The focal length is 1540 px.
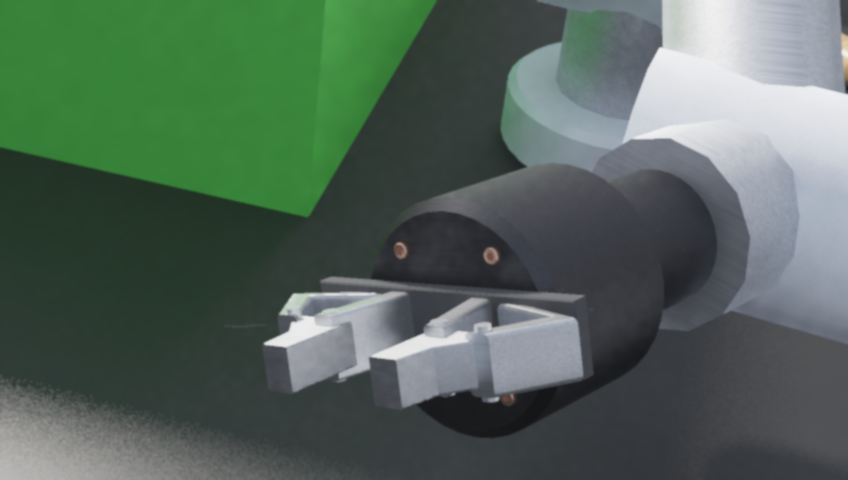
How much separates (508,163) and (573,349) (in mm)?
395

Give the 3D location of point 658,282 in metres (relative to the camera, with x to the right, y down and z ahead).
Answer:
(0.071, 0.013, 0.468)

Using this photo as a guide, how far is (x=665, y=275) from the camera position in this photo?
49.6 cm

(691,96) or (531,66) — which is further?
(531,66)

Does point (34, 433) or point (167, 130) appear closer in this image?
point (34, 433)

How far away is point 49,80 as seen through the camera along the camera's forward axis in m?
0.729

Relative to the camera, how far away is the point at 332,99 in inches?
28.72

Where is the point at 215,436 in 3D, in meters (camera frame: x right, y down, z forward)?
(-0.081, 0.076, 0.599)

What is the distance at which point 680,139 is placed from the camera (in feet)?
1.726

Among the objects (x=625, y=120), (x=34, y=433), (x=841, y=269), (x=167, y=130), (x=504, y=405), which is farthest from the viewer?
(x=625, y=120)

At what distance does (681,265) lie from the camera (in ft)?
1.649

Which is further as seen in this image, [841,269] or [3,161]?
[3,161]

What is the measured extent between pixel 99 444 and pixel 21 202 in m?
0.174

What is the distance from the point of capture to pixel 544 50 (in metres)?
0.832

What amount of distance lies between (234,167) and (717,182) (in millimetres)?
284

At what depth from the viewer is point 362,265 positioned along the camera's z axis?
70.6cm

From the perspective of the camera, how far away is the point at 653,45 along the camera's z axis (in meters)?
0.752

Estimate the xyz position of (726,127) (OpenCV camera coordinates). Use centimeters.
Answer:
(10.7, -4.0, 54.6)

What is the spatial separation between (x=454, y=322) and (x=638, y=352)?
0.082 metres

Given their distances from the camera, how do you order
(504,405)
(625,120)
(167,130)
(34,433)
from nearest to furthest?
1. (504,405)
2. (34,433)
3. (167,130)
4. (625,120)

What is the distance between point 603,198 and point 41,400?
25.8 cm

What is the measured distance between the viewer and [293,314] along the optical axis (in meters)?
0.448

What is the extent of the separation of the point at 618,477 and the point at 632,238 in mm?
170
